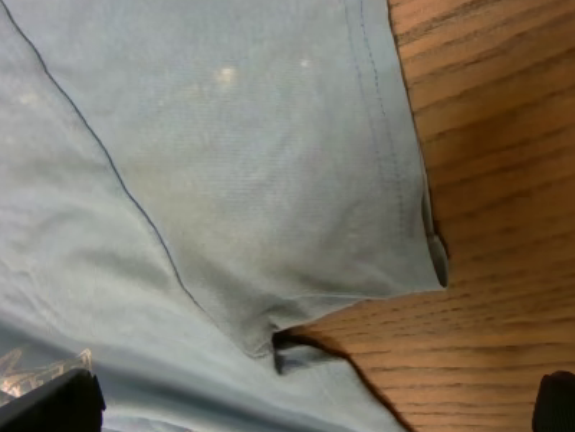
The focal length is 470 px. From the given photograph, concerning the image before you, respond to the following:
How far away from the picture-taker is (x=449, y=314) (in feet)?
0.601

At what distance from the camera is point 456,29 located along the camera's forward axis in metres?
0.154

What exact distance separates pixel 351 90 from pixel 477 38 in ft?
0.151

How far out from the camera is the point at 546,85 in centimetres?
15.0

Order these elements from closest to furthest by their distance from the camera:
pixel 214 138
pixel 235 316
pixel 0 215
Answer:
pixel 214 138 → pixel 235 316 → pixel 0 215

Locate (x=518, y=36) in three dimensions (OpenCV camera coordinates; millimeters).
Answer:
(76, -59, 149)

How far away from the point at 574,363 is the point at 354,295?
0.089 metres

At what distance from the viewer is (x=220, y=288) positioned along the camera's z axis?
214mm

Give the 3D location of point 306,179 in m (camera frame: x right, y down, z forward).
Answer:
(0.008, -0.015, 0.186)

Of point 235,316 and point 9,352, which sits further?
point 9,352

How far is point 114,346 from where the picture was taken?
9.41 inches

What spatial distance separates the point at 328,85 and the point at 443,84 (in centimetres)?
4.1

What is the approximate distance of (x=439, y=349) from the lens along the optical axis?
0.619 feet

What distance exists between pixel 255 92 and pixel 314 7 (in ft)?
0.124

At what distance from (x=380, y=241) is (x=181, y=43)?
0.361ft

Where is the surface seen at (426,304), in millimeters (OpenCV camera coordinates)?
(56, 36, 185)

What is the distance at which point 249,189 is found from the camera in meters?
0.195

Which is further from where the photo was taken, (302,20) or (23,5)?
(23,5)

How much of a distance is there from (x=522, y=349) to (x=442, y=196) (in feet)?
0.229

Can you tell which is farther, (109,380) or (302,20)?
(109,380)

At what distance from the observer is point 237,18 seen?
0.580 ft

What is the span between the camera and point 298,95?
178 millimetres

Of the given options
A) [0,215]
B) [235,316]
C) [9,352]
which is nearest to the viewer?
[235,316]
